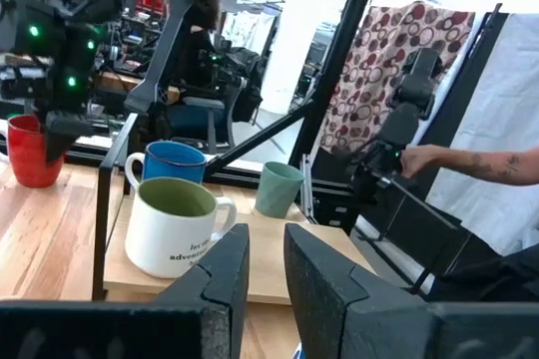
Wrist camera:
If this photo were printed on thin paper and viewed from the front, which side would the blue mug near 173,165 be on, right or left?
left
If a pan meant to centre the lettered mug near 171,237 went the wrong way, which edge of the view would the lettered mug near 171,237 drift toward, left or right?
left
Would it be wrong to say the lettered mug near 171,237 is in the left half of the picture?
no
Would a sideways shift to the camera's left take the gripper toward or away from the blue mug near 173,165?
toward
